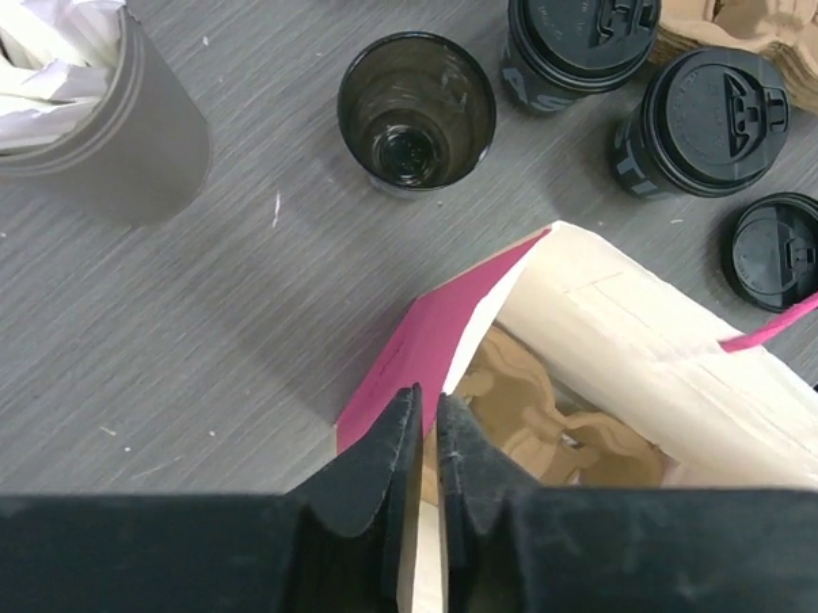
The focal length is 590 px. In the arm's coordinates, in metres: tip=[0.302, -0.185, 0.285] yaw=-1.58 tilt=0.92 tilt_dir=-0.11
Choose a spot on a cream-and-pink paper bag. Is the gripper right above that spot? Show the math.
Cream-and-pink paper bag: pixel (621, 338)
Going straight down, the gripper lands at: (381, 368)
Offset right in the picture ~ 0.076 m
Offset up in the picture ~ 0.017 m
Picture right, in the arm's axes = (cos(yaw), sin(yaw)) = (cos(-1.58), sin(-1.58)) = (-0.009, -1.000)
Picture up, in the arm's axes = (-sin(yaw), cos(yaw)) = (1.000, -0.009)
Move = offset right * picture right + offset up * picture up = 0.076 * (-0.009, -1.000) + 0.017 * (1.000, -0.009) = (0.016, -0.076) m
New position = tip + move = (0.302, -0.185) + (0.016, -0.076) = (0.318, -0.261) m
Length of the move = sqrt(0.016**2 + (-0.076)**2) = 0.078 m
Lined up (within 0.02 m)? 0.078 >= 0.02, so no
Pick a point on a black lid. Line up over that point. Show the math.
Black lid: pixel (786, 247)
Going straight down, the gripper lands at: (381, 368)
Offset right in the picture ~ 0.308 m
Offset up in the picture ~ 0.092 m
Picture right, in the arm's axes = (cos(yaw), sin(yaw)) = (cos(-1.58), sin(-1.58)) = (-0.009, -1.000)
Picture up, in the arm's axes = (-sin(yaw), cos(yaw)) = (1.000, -0.009)
Move = offset right * picture right + offset up * picture up = 0.308 * (-0.009, -1.000) + 0.092 * (1.000, -0.009) = (0.089, -0.309) m
New position = tip + move = (0.302, -0.185) + (0.089, -0.309) = (0.391, -0.494) m
Length of the move = sqrt(0.089**2 + (-0.309)**2) = 0.322 m
Lined up to begin with (within 0.02 m)? 0.322 >= 0.02, so no
